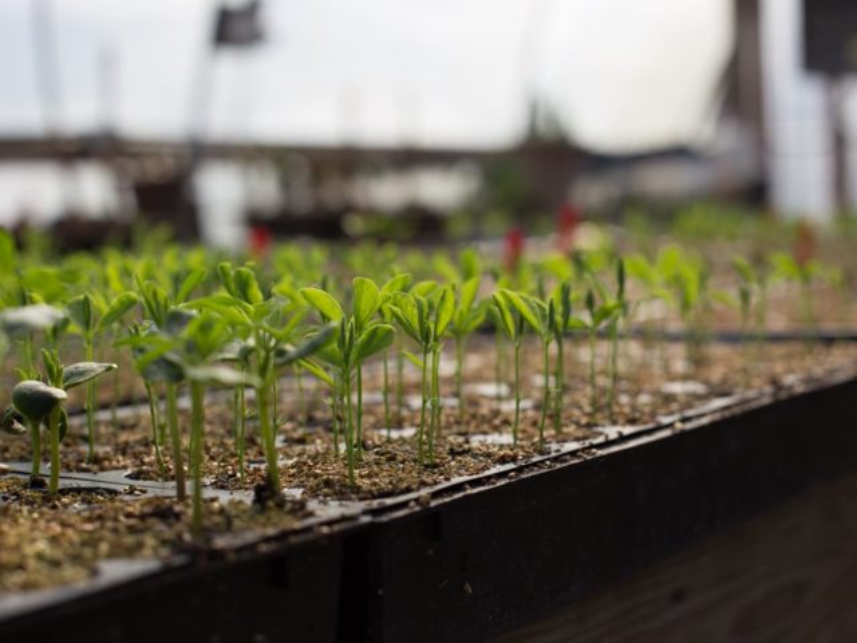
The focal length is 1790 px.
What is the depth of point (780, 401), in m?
0.799
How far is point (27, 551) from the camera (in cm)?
49.6
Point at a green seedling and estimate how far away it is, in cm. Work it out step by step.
Location: (351, 352)
Edges: (354, 280), (354, 481)
Size in pixels = 481 - 280 = 201 px
Physical size: about 6.7 cm
Distance from the camera = focal length * physical size / size in pixels = 1790 * 6.7 / 201 = 59.7 cm
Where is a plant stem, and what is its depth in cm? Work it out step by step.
Location: (197, 454)
Edges: (197, 382), (197, 539)
Size in pixels = 539 - 382 = 157 px
Physical size: about 4.7 cm
Distance from the camera = focal length * physical size / size in pixels = 1790 * 4.7 / 157 = 53.6 cm
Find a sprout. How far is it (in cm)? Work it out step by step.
Location: (48, 406)
Edges: (31, 472), (64, 367)
Size in pixels = sqrt((64 - 31)^2 + (472 - 367)^2) = 110 px
Physical size: about 3.5 cm
Distance from the camera = focal length * physical size / size in pixels = 1790 * 3.5 / 110 = 57.0 cm
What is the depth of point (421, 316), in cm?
63.0
